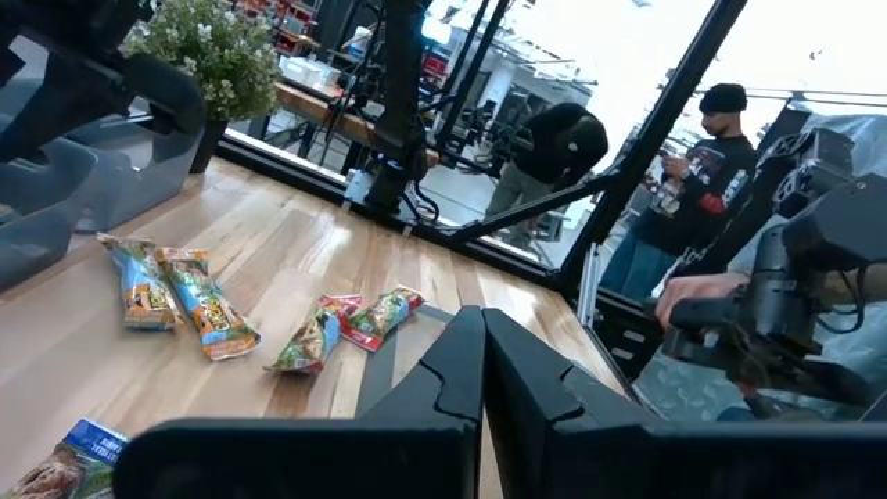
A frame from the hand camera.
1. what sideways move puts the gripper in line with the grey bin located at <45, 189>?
12.5 inches left.
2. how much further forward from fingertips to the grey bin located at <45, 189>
Approximately 9.3 inches.
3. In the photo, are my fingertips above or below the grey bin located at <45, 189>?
Below.
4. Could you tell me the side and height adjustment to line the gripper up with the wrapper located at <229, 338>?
6.8 inches left, then 4.7 inches down.
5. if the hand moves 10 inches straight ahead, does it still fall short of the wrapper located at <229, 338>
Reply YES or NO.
NO.
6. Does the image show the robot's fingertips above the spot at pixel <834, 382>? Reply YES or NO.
YES.
